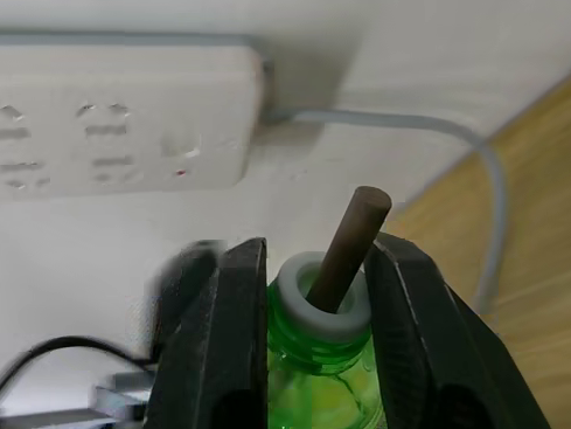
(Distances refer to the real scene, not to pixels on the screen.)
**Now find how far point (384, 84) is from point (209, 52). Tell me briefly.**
About 4.5 in apart.

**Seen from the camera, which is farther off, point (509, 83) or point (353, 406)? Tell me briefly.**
Point (509, 83) is the farther one.

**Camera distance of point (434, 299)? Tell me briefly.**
2.8 in, roughly.

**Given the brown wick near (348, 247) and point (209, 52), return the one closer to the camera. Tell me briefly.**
The brown wick near (348, 247), it seems.

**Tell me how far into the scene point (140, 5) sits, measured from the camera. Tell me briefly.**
I'd say 7.6 in.

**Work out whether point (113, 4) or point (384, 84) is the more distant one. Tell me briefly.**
Point (384, 84), I'd say.

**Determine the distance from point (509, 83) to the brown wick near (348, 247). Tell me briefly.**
Looks like 10.1 in.

